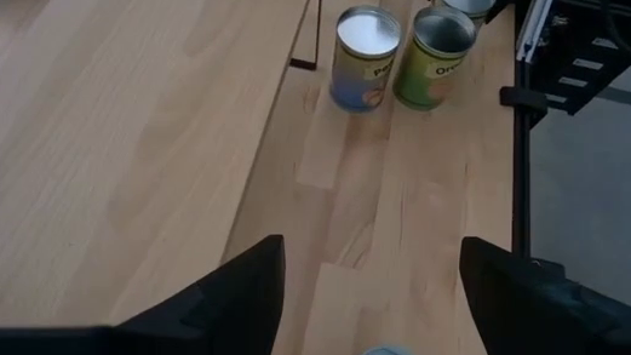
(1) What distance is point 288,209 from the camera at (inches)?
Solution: 16.4 inches
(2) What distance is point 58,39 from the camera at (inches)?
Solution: 12.3 inches
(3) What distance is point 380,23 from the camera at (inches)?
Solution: 15.9 inches
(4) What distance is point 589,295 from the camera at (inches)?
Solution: 2.7 inches
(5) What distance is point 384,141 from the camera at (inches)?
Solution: 17.9 inches
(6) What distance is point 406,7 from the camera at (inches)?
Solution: 21.6 inches
